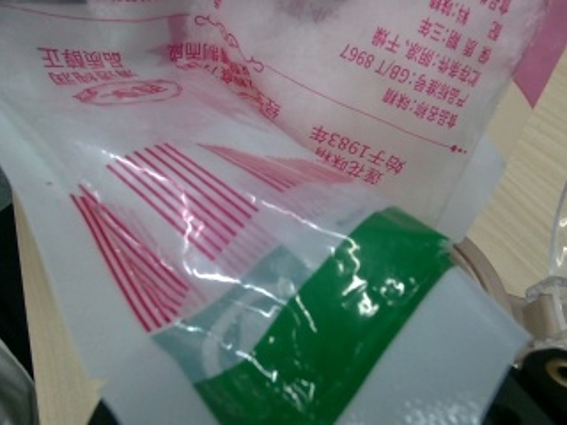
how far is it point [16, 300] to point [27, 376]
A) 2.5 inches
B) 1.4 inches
A
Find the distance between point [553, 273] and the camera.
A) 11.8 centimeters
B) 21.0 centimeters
B
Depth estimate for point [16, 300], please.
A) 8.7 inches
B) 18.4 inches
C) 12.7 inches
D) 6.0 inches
C
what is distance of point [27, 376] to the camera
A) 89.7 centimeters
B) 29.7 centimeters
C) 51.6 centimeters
B
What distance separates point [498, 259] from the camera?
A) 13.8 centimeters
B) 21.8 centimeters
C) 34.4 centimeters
B
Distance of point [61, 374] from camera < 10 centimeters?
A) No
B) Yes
A
